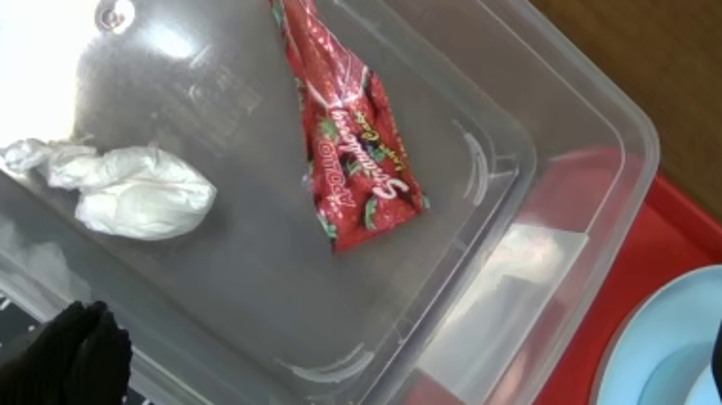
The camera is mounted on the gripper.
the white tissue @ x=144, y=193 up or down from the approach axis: down
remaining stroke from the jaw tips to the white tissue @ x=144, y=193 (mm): 137
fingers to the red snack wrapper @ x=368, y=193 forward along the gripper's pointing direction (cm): 17.9
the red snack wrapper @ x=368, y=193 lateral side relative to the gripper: left
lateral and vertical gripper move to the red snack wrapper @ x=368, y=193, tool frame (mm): 26 to the left / 91 down
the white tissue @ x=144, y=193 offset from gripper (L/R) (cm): 11.1 to the left
